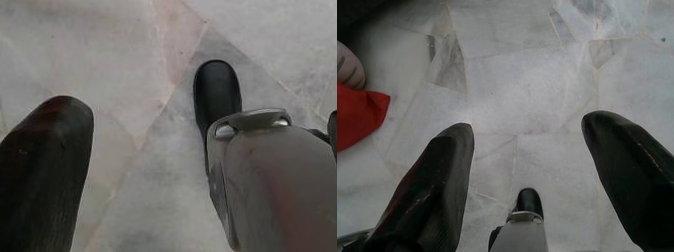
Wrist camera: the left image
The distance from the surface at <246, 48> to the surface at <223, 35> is 4.0 cm.
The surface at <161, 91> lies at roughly 63.4 cm from the camera.
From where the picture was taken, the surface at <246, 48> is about 61.5 cm away.
